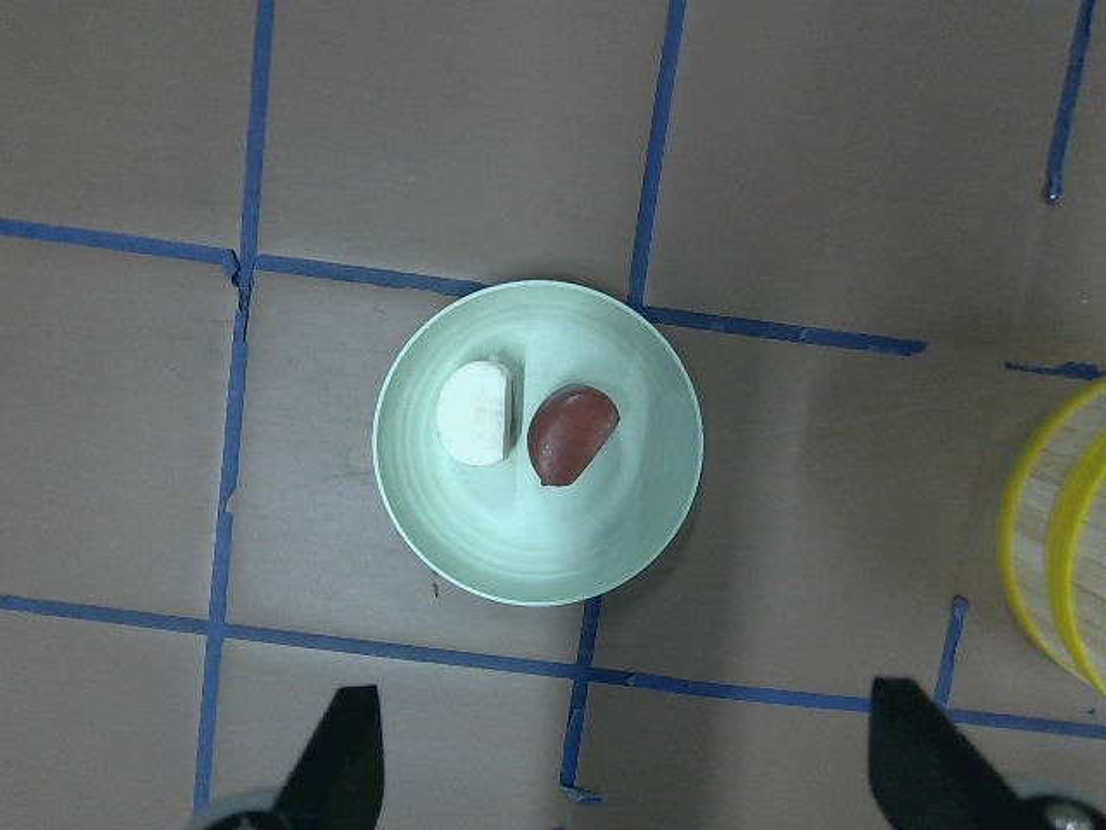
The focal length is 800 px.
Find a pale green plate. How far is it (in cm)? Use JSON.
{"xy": [515, 540], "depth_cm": 51.4}
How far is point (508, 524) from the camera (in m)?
0.51
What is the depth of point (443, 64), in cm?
48.1
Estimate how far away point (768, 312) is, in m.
0.50
